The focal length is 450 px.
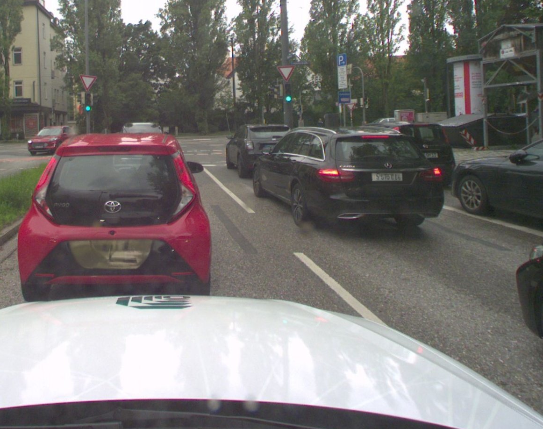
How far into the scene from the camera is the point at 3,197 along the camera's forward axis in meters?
6.68

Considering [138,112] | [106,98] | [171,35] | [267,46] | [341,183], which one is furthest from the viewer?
[267,46]

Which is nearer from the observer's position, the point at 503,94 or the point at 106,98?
the point at 106,98

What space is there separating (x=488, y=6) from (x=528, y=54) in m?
54.7

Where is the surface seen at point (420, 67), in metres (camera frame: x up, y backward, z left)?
(20.13, -67.56, -19.72)

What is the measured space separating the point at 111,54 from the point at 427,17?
135 ft

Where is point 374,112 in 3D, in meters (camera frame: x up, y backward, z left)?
(13.93, -66.23, -13.32)

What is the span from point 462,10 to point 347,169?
69112mm

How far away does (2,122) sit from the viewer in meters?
57.5

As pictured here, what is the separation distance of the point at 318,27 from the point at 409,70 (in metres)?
15.6

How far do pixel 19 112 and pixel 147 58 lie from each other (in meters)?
20.9

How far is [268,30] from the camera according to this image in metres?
59.2

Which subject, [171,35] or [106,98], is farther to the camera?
[106,98]

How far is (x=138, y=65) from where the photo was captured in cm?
6168

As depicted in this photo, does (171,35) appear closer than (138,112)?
Yes

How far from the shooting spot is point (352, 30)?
58.8 meters

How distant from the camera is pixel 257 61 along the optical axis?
191 ft

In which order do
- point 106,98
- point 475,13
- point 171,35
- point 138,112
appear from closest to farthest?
point 171,35 → point 106,98 → point 138,112 → point 475,13

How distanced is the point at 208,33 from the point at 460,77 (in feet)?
89.4

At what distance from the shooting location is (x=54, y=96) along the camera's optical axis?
2506 inches

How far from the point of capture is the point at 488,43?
724 inches

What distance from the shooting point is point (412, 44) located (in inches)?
2581

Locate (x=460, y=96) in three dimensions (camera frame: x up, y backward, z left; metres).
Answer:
(6.23, -26.43, -9.44)
